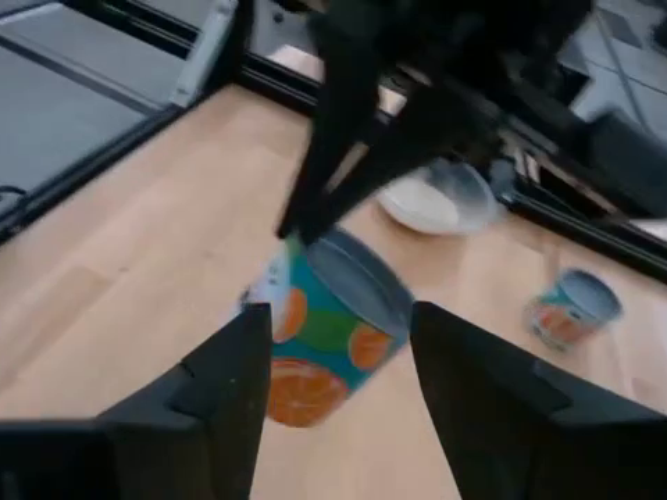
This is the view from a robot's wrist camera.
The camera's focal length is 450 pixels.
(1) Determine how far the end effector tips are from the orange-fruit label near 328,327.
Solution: about 4.5 cm
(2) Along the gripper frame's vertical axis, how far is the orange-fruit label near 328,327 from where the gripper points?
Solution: 2.4 cm down
